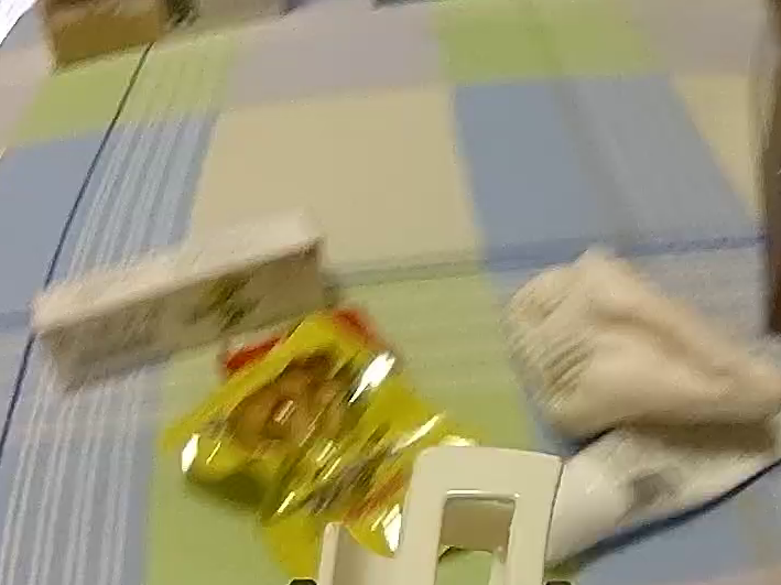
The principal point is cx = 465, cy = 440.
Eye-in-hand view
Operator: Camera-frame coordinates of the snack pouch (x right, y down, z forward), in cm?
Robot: (-4.5, 1.6, 27.9)
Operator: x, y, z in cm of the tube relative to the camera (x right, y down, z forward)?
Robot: (7.4, 2.9, 27.2)
